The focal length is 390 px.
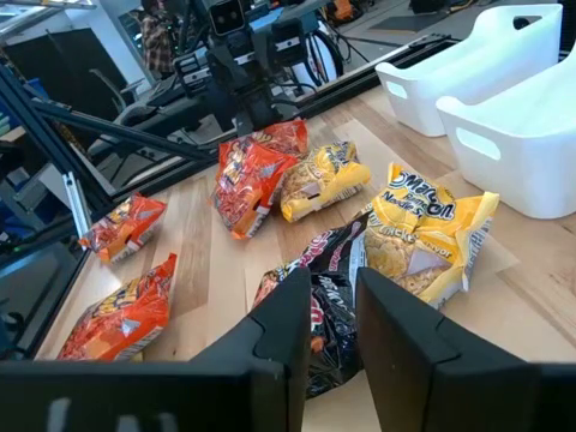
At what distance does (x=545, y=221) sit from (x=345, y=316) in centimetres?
18.6

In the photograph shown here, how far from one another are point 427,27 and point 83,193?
192.01 inches

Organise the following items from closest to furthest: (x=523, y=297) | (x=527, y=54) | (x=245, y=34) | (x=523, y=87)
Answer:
(x=523, y=297) < (x=523, y=87) < (x=527, y=54) < (x=245, y=34)

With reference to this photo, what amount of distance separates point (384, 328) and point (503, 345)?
0.202 m

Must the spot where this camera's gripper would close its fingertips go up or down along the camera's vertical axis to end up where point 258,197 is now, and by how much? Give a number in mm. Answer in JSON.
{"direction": "up", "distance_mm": 41}

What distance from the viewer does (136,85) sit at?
15.892 ft

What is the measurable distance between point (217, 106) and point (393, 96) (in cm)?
75.9

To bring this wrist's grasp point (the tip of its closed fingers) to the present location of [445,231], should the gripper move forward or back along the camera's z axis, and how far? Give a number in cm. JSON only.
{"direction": "forward", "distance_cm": 16.8}

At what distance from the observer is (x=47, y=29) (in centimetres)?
428.2

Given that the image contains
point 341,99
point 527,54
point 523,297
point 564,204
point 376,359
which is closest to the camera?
point 376,359

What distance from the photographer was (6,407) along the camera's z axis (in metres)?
0.035

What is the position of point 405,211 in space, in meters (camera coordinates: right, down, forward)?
(0.093, -0.003, 0.305)

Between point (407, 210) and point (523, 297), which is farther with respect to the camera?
point (407, 210)

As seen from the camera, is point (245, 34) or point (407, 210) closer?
point (407, 210)

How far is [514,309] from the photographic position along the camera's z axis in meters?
0.248

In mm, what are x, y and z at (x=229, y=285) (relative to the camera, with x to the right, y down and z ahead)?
(-60, 72, 403)

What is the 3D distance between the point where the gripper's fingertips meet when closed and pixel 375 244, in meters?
0.197

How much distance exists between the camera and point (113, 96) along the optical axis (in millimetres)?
4651

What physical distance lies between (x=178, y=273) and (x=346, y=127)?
1.162ft

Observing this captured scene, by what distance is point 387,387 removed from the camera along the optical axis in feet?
0.245

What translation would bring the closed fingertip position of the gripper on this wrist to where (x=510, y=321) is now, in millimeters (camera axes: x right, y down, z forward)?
(129, 48, 134)

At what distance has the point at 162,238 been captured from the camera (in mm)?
576

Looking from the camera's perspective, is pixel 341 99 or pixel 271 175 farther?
pixel 341 99

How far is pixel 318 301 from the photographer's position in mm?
240

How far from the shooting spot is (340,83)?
811mm

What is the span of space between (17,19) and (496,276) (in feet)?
17.465

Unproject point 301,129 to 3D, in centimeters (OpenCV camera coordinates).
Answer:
(2.3, -14.3, 63.7)
